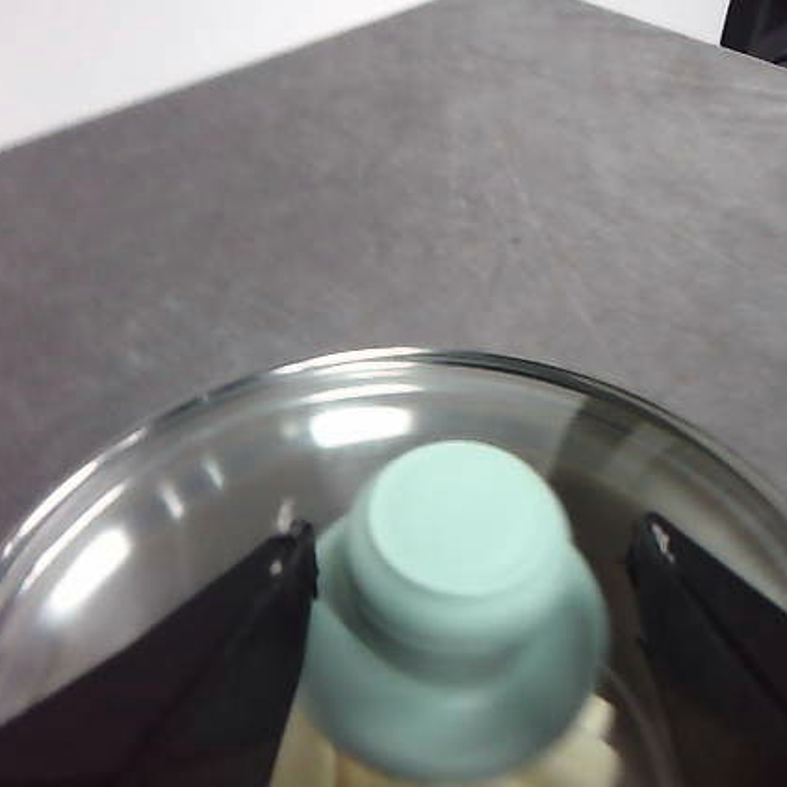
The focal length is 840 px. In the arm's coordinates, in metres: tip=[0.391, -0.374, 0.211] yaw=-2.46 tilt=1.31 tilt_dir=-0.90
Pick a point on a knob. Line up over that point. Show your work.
Knob: at (457, 546)
Spot straight below the gripper: (482, 545)
Error right in the picture ≈ -0.004 m
Error up in the picture ≈ -0.008 m
Picture right, in the arm's axes = (cos(yaw), sin(yaw)) = (cos(-2.46), sin(-2.46)) = (-0.777, -0.630)
Picture up, in the arm's axes = (-sin(yaw), cos(yaw)) = (0.630, -0.777)
Move = error right × picture right + error up × picture up = -0.004 × (-0.777, -0.630) + (-0.008) × (0.630, -0.777) = (-0.002, 0.009) m
New position = tip + move = (0.391, -0.374) + (-0.002, 0.009) = (0.389, -0.365) m
Length of the move = √((-0.002)² + 0.009²) = 0.009 m
Lined up before moving (within 0.02 m)? 0.009 < 0.02, so yes
